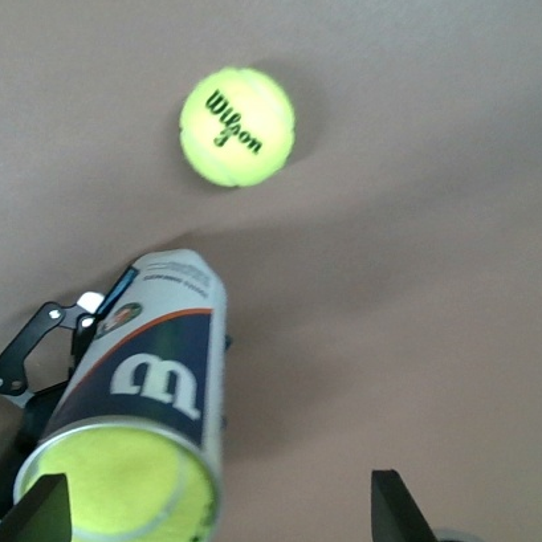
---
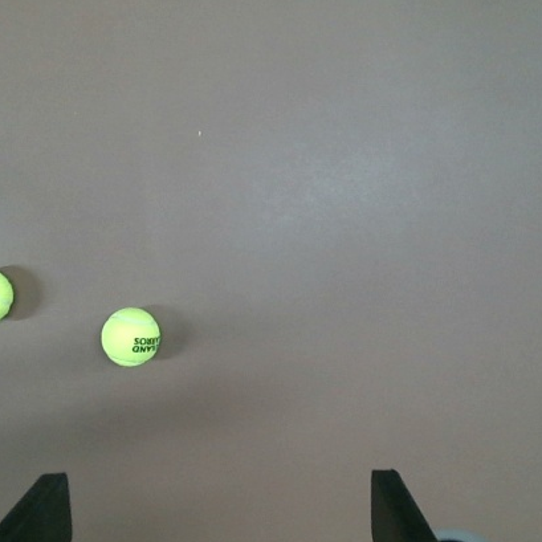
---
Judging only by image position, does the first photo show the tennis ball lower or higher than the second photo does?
Higher.

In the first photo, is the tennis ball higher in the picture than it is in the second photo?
Yes.

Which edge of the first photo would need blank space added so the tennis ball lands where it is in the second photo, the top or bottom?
Top.

